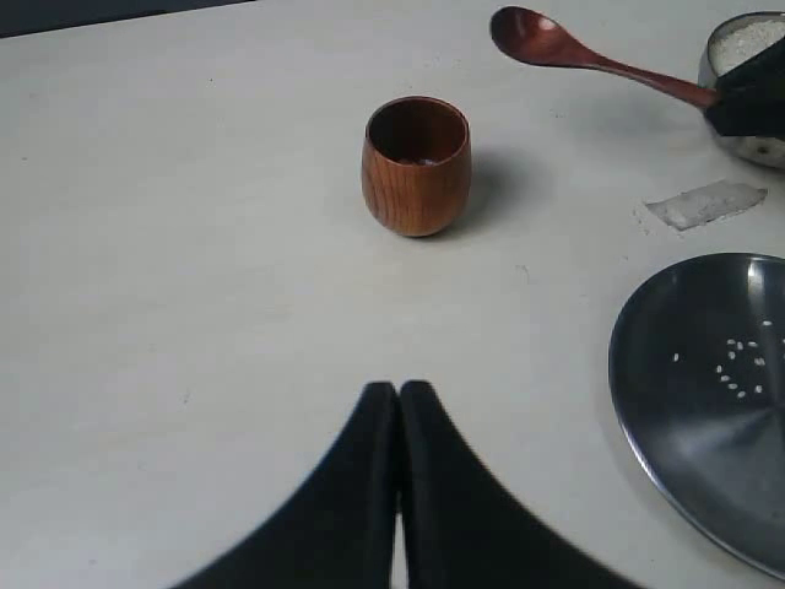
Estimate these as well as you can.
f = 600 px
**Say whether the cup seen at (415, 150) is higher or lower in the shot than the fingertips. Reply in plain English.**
The cup seen at (415, 150) is higher in the shot.

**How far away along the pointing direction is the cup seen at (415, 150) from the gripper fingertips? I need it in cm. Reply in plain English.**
Along the tool axis, the cup seen at (415, 150) sits beyond the tool tip by 32.9 cm.

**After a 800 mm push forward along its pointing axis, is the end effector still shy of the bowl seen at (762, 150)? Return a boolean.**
False

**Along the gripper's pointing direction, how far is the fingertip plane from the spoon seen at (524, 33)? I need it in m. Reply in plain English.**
The forward offset of the spoon seen at (524, 33) from the gripper's fingertips along the gripper's axis is 0.349 m.

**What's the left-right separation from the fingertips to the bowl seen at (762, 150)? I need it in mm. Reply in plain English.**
Measured left/right from the fingertips, the bowl seen at (762, 150) sits 271 mm right.

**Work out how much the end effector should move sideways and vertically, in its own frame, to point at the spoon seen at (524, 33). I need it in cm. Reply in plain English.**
To line the gripper up with the spoon seen at (524, 33) in its own frame, it should move 9.1 cm right and 7.6 cm up.

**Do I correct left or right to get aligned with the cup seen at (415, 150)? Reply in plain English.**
The side of the gripper that the cup seen at (415, 150) is on is the right.

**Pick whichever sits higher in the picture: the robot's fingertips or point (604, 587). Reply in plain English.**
In the picture, the robot's fingertips appear higher than point (604, 587).

